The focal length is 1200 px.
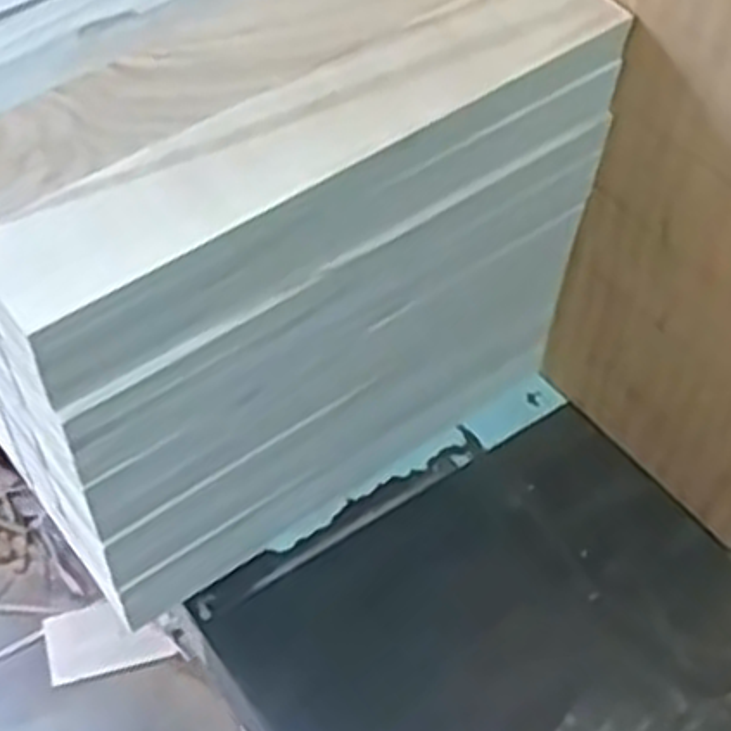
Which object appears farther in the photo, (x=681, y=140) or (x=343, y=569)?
(x=343, y=569)

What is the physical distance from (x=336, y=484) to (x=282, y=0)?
0.284m

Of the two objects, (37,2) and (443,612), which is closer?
(37,2)

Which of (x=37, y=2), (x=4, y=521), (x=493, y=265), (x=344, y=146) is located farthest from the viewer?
(x=4, y=521)

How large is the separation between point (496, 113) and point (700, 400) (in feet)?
0.703

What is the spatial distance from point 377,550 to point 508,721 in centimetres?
12.8

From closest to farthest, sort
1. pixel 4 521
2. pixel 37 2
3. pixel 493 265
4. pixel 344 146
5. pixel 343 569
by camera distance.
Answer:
1. pixel 344 146
2. pixel 37 2
3. pixel 493 265
4. pixel 343 569
5. pixel 4 521

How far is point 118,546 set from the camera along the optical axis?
60.1 centimetres

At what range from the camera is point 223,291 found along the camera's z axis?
1.633 ft

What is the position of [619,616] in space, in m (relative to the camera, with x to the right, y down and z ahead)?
(0.147, 0.145, 0.689)

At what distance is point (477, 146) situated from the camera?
54.4cm

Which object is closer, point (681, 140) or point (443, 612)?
point (681, 140)

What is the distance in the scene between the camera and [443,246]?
588 mm

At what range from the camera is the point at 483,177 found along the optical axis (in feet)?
1.863

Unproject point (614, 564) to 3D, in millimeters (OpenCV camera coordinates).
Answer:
(148, 118, 708)

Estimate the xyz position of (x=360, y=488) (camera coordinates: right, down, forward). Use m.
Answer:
(-0.003, 0.075, 0.727)

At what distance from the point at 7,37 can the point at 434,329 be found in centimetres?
25.8

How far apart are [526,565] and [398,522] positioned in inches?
3.17

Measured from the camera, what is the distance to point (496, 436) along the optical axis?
0.775 meters

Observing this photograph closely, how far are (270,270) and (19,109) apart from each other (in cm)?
12.7

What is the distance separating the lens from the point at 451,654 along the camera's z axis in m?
0.673

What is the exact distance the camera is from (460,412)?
2.442ft

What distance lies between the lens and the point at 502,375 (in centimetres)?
75.0
